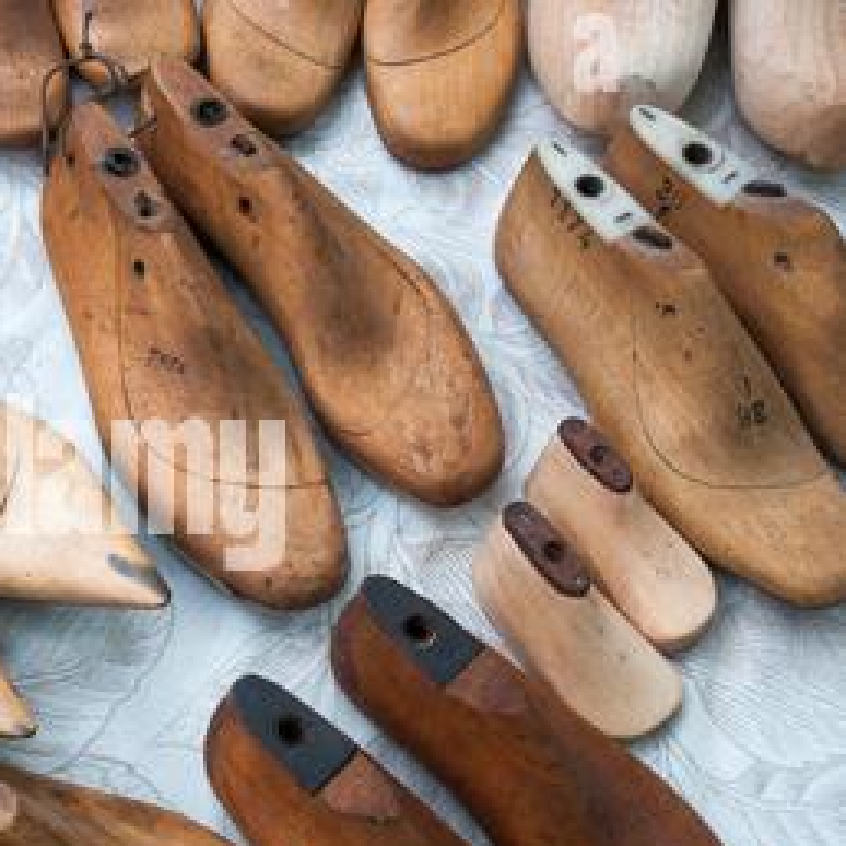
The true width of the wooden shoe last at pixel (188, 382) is 0.08 metres.
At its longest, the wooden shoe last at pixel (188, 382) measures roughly 0.23 metres.
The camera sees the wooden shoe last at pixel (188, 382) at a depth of 1.34 metres.
